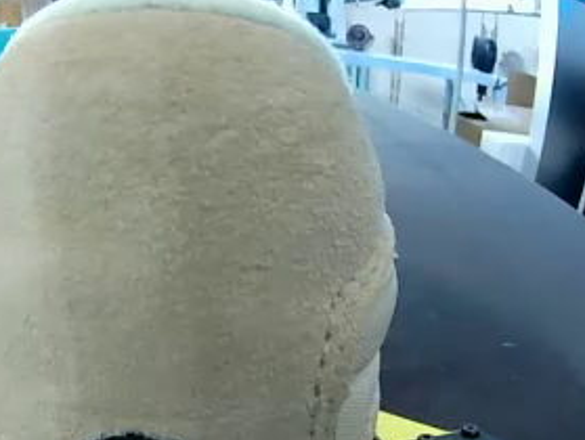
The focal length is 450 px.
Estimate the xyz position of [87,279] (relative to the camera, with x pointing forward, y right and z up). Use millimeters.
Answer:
(48, -24, -7)

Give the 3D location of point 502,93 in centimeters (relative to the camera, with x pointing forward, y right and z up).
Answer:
(253.3, 137.4, 79.3)

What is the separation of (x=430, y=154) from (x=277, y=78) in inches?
18.57

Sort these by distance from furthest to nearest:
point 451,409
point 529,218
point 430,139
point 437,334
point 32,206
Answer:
1. point 430,139
2. point 529,218
3. point 437,334
4. point 451,409
5. point 32,206

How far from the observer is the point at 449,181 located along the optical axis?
0.407 metres

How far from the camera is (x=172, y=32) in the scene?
5.0cm

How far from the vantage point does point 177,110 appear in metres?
0.050

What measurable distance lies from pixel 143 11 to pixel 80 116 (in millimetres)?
16

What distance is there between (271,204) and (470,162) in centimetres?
49.0

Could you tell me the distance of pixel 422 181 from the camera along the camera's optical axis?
15.57 inches

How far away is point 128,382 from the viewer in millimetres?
50

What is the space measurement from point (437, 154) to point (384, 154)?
80mm

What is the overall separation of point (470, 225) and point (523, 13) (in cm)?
339.8

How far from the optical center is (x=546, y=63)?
160.0 centimetres

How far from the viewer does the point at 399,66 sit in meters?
2.379

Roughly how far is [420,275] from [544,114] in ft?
6.061

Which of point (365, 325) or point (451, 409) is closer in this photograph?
point (365, 325)

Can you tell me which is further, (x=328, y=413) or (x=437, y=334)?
(x=437, y=334)

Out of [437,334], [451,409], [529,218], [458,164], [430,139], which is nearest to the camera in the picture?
[451,409]

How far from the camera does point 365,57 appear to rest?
2.371 metres

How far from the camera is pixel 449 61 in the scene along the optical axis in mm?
3880

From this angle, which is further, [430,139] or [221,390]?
[430,139]

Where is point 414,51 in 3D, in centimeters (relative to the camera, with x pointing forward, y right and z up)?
(450.9, 140.5, 181.4)
